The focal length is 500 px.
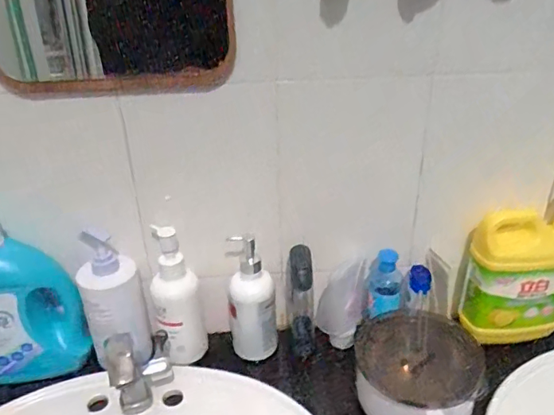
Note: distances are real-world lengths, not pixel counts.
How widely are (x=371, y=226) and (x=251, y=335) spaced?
0.801 ft

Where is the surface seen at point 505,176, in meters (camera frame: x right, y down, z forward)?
(0.322, -0.043, 0.708)

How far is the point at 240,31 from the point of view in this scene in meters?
0.563

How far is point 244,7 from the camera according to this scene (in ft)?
1.851

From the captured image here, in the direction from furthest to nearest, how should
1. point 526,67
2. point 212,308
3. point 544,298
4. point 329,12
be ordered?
1. point 212,308
2. point 544,298
3. point 526,67
4. point 329,12

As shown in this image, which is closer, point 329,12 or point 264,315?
point 329,12

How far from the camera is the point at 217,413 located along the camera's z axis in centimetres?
67.4

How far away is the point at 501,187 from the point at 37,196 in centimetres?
71.1

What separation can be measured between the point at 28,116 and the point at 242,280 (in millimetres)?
354

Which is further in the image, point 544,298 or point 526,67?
point 544,298

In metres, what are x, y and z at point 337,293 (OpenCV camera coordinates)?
(0.087, 0.126, 0.731)

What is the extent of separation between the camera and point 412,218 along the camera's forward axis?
74.9 cm

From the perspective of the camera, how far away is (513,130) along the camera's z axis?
2.221 feet

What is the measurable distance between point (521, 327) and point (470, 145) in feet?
0.929

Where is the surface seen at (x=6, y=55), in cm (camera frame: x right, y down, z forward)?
(-38.3, -21.6, 71.3)

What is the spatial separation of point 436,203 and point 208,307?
1.258ft

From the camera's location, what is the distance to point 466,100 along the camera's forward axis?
0.661 metres

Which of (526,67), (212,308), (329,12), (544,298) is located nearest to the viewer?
(329,12)

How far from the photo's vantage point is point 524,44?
0.612 metres

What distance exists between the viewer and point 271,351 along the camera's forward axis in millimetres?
751

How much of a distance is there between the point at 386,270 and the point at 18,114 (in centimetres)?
53.2

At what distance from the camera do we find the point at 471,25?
59.5 centimetres

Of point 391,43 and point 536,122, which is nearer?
point 391,43
